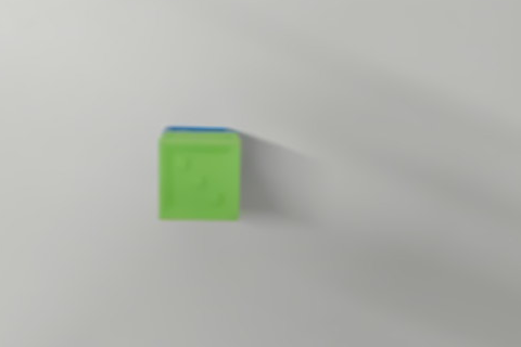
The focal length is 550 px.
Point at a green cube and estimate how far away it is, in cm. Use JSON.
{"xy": [200, 158], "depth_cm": 35.8}
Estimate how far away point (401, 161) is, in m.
0.46
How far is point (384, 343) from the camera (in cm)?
50.5
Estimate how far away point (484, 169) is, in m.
0.46
